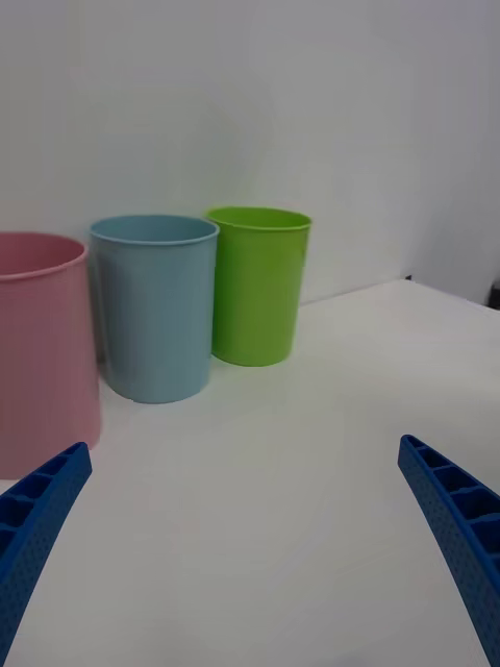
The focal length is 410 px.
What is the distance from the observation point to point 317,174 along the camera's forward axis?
0.766 meters

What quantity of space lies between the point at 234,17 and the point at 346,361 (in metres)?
0.532

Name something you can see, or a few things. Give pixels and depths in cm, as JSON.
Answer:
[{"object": "green bin", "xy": [257, 283], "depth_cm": 59.3}, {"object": "pink bin", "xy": [40, 354], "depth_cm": 37.8}]

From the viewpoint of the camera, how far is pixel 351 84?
2.388 feet

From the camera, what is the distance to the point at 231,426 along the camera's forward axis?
1.718 feet

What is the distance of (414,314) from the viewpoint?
0.896 metres

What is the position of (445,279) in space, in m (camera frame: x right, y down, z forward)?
(0.611, -0.174, 1.266)

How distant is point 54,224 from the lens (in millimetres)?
526

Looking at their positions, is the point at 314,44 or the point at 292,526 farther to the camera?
the point at 314,44

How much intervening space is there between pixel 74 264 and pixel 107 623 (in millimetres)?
297

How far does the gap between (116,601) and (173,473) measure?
0.463 feet

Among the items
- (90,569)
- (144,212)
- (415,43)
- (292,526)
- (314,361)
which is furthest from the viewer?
(415,43)

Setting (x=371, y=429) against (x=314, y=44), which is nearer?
(x=371, y=429)

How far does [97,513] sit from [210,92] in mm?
560

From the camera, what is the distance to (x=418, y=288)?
1053 mm

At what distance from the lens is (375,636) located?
1.013 feet

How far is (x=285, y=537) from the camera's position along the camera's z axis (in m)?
0.383

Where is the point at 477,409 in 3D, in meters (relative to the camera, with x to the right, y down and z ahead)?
(0.331, 0.106, 0.588)
